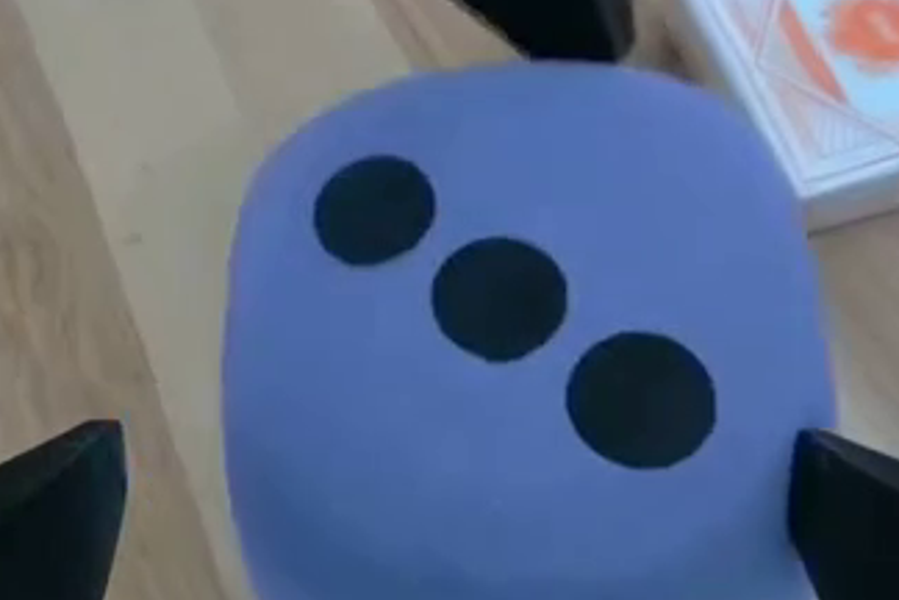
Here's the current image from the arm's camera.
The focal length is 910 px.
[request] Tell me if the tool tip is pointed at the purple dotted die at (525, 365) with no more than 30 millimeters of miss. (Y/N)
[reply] Y
